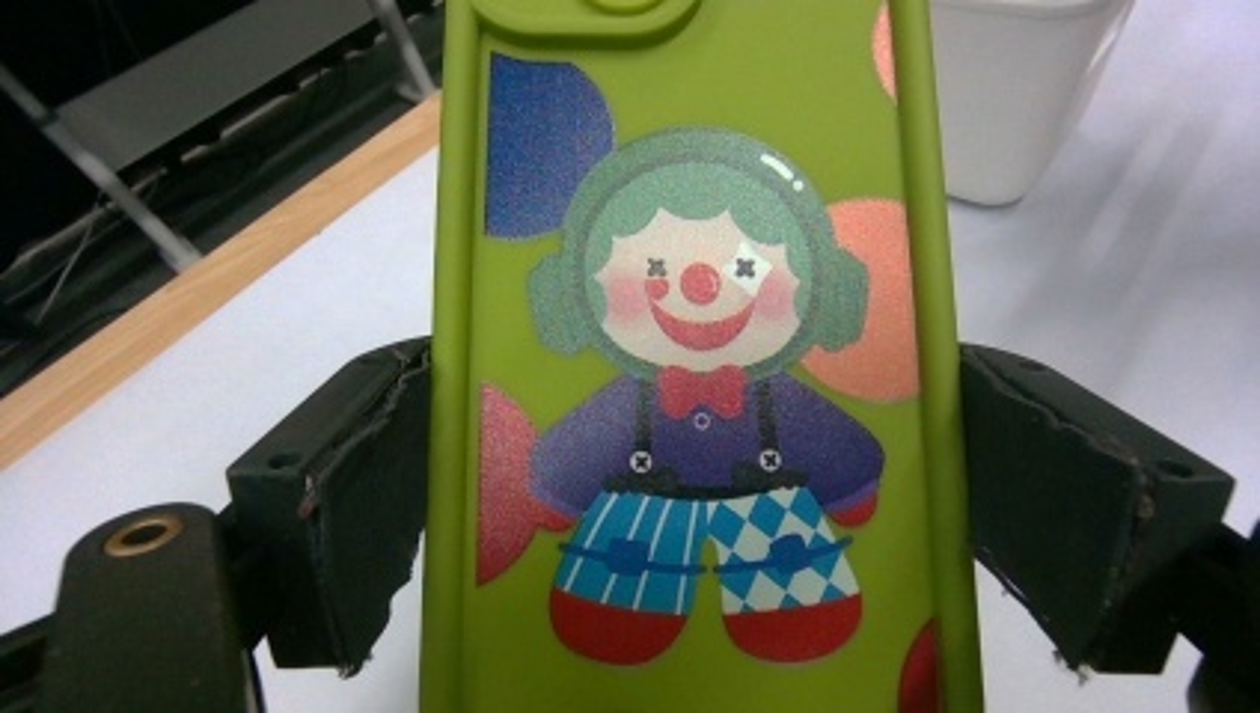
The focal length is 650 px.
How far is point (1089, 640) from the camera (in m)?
0.062
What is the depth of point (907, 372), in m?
0.078
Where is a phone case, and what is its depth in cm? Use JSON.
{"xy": [696, 557], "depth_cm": 7.5}
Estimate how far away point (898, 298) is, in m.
0.080
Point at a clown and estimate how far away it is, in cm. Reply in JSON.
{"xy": [702, 283], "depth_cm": 8.0}
